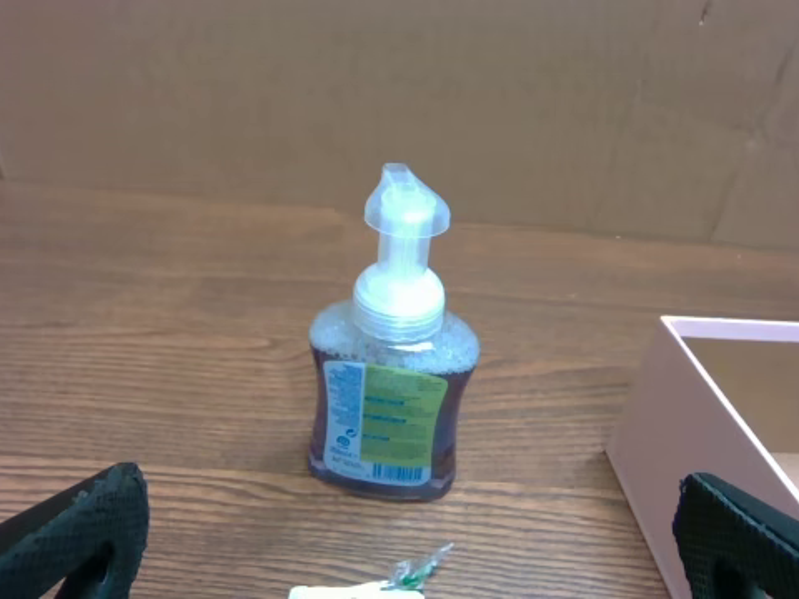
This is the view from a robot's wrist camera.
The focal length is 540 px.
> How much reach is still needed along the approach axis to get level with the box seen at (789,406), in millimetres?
Still 203 mm.
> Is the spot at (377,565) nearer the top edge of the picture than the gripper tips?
No.
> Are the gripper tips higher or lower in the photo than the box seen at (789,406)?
In the photo, the gripper tips appear lower than the box seen at (789,406).
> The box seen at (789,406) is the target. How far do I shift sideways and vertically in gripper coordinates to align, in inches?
Go 9.2 in right and 5.3 in down.
